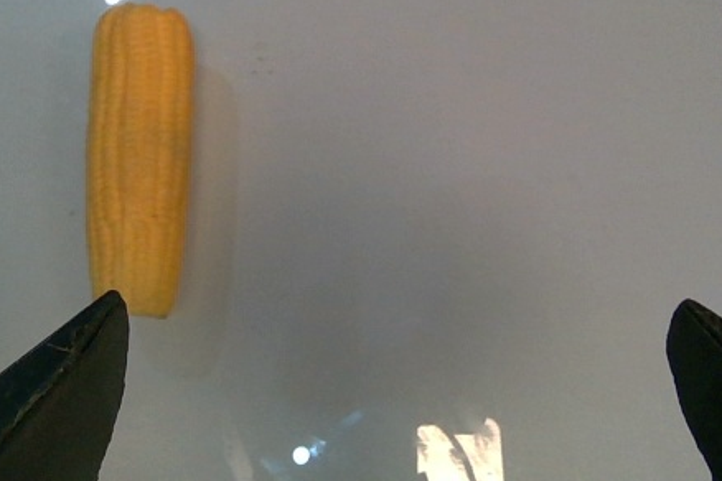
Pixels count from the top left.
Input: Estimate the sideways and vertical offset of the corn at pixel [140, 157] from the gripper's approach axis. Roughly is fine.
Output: 4 inches to the left, 3 inches down
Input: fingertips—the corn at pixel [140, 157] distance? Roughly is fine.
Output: about 9 inches
